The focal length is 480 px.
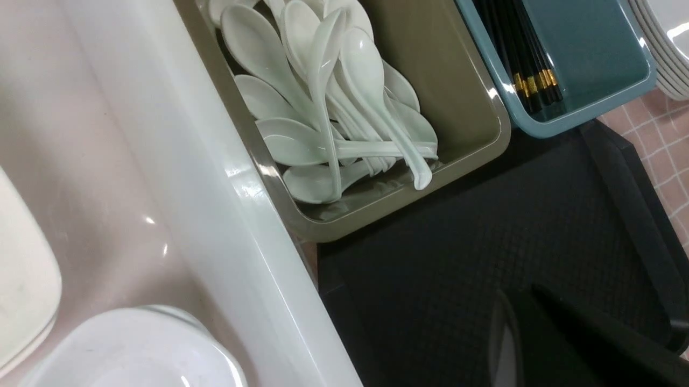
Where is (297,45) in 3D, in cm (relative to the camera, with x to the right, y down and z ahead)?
(-4.0, -12.6, 39.7)

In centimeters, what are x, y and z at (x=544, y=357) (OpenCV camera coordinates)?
(3.5, 2.8, 8.7)

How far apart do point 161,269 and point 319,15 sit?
0.786 ft

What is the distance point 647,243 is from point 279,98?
0.454 m

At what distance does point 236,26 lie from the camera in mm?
388

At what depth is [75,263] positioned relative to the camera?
1.104ft

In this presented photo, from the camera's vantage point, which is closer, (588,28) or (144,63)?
(144,63)

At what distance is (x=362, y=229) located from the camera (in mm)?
433

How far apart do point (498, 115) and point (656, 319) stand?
13.27 inches

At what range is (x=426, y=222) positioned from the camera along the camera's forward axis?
1.514 ft

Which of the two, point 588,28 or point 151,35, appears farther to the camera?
point 588,28

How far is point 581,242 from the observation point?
0.537 m

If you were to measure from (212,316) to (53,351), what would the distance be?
10.1 cm

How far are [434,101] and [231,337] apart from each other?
27.2cm

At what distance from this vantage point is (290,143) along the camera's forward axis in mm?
389

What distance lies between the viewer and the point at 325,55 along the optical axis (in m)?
0.394

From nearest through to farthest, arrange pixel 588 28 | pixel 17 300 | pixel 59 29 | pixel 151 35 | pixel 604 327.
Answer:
1. pixel 604 327
2. pixel 151 35
3. pixel 17 300
4. pixel 59 29
5. pixel 588 28

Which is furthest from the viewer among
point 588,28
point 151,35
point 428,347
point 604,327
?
point 588,28

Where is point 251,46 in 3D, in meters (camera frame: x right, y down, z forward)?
(-0.078, -0.125, 0.397)

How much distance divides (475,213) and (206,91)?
0.315 meters

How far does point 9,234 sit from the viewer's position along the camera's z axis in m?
0.306

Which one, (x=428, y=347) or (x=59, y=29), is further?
(x=428, y=347)

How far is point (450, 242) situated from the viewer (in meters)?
0.467
